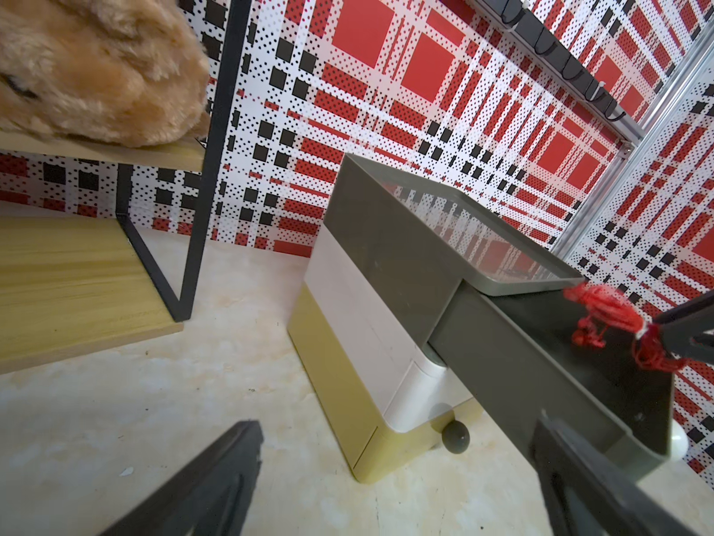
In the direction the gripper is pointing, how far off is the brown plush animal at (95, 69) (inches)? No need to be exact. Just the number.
4
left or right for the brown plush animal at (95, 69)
left
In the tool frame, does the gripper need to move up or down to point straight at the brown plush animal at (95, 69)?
up
